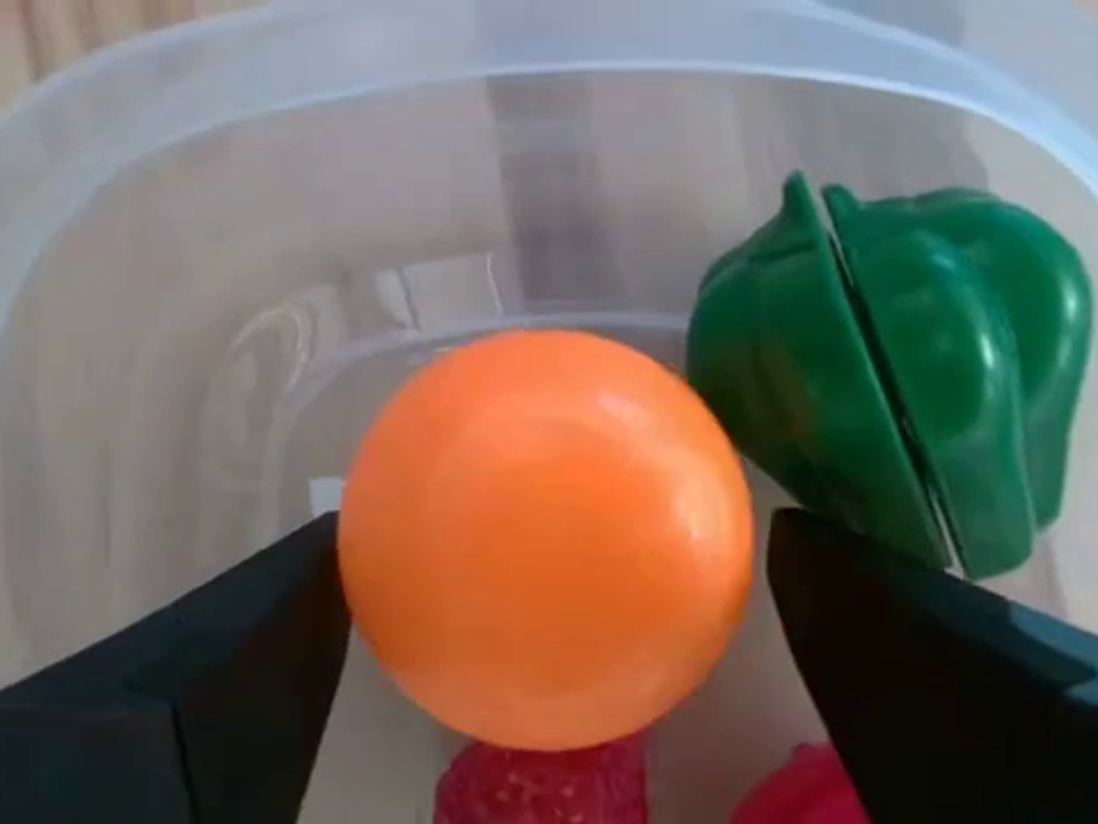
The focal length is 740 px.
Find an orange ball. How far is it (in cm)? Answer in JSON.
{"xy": [543, 539], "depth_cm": 8.1}
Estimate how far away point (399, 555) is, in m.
0.083
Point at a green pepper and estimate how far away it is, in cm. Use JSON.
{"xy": [923, 376], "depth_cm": 8.2}
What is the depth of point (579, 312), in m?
0.124
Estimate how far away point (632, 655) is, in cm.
8.1
